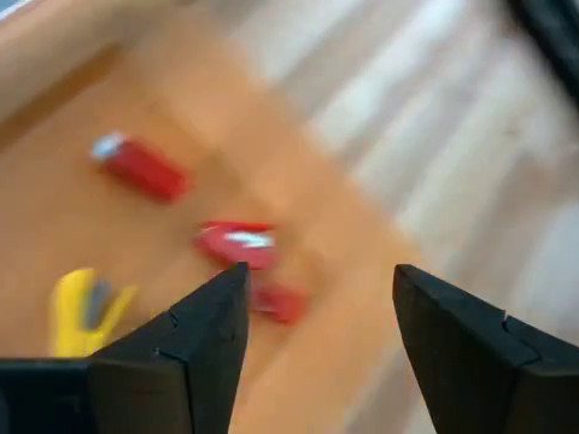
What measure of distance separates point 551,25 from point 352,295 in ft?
1.065

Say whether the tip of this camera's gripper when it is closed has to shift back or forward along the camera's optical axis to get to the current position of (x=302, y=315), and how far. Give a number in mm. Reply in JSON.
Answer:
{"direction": "forward", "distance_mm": 114}

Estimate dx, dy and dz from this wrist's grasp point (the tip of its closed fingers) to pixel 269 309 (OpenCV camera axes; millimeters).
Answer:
(-21, 30, 105)

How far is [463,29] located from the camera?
32.1 centimetres

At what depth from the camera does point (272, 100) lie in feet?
0.768

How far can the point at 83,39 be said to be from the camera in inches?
7.05

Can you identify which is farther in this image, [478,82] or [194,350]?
[478,82]

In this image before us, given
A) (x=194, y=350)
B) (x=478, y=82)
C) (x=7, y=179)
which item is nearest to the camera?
(x=194, y=350)

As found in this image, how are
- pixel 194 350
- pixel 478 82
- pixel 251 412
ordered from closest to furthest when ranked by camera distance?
pixel 194 350 < pixel 251 412 < pixel 478 82

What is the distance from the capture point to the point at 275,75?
238 millimetres

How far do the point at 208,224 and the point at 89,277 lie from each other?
2.39 inches

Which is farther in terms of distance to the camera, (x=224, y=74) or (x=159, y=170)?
(x=224, y=74)

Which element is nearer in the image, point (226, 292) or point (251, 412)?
point (226, 292)

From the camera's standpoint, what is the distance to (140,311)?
0.187m

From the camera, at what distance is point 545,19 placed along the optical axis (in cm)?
35.7

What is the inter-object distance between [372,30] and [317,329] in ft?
0.683

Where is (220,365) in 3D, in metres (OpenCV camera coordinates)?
(-0.013, 0.028, 0.074)

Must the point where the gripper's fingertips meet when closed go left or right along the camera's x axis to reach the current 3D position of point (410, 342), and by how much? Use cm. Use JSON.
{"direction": "right", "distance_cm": 1.9}

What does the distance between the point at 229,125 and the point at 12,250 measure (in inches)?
4.73

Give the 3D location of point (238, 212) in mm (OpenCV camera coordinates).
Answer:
(-28, -2, 215)

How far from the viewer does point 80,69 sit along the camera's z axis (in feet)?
0.620

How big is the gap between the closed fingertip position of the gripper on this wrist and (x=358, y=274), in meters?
0.140

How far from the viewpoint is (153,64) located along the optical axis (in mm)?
204

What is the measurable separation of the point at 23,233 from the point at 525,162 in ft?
1.188

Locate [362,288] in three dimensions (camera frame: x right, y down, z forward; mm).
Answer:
(46, 45, 244)

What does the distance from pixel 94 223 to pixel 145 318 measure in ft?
0.169

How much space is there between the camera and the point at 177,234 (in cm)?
20.0
